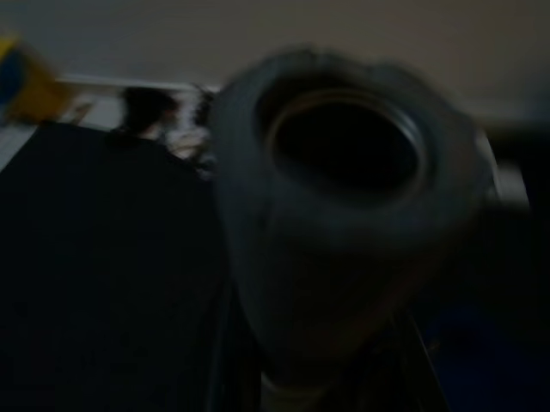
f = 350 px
The z-distance from the camera to point (339,293) is 5.0cm.
The camera sees point (388,226) at a depth of 4.1cm.
Checking point (202,127) against point (15,136), the farther from the camera turns out to be point (15,136).
